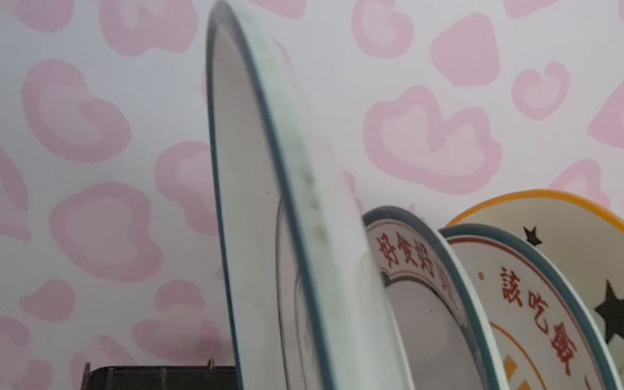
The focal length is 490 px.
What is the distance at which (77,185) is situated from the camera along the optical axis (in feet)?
1.195

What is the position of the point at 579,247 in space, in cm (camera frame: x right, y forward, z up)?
(10.1, 16.8, -1.8)

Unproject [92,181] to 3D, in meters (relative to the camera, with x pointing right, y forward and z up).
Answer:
(-0.136, 0.363, 0.005)

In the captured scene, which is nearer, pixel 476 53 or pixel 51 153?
pixel 476 53

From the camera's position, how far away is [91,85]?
0.339m

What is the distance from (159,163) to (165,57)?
2.54 inches

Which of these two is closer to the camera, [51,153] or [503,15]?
[503,15]

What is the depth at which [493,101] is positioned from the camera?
0.327 meters

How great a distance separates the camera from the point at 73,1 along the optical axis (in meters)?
0.323

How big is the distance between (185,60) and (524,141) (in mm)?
228

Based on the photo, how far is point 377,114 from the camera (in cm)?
33.6

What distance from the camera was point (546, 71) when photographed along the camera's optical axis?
1.044 feet

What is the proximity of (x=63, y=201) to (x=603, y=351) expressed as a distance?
34.4 cm

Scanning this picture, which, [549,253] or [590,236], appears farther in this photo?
[549,253]

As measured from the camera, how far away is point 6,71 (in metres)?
0.339

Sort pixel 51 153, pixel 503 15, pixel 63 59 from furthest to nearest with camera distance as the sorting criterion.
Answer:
pixel 51 153
pixel 63 59
pixel 503 15

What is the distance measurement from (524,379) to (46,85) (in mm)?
312

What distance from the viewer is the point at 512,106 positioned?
328 millimetres

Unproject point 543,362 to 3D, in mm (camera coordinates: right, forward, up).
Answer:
(87, 166, -59)

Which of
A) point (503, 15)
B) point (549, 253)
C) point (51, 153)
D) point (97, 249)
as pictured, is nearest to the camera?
point (549, 253)

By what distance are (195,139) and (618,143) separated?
30.0cm

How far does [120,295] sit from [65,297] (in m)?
0.037

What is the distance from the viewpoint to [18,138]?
353 mm
